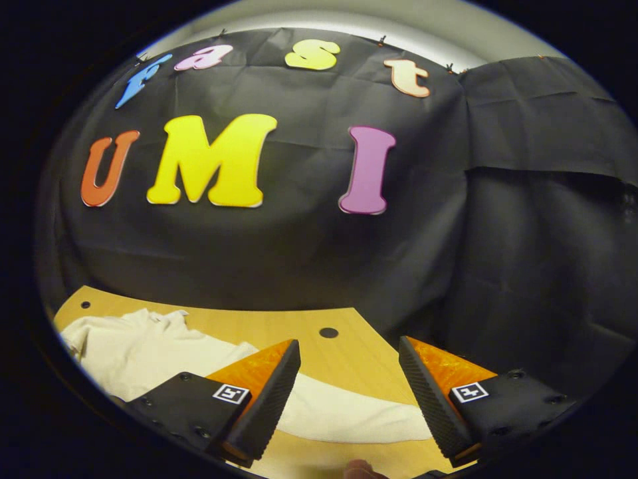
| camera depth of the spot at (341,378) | 14 inches. |
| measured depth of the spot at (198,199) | 21 inches. |
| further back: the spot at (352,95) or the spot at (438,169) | The spot at (438,169). |
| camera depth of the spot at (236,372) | 3 inches. |
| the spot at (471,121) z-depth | 24 inches. |
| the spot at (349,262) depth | 27 inches. |
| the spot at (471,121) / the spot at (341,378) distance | 45 inches. |
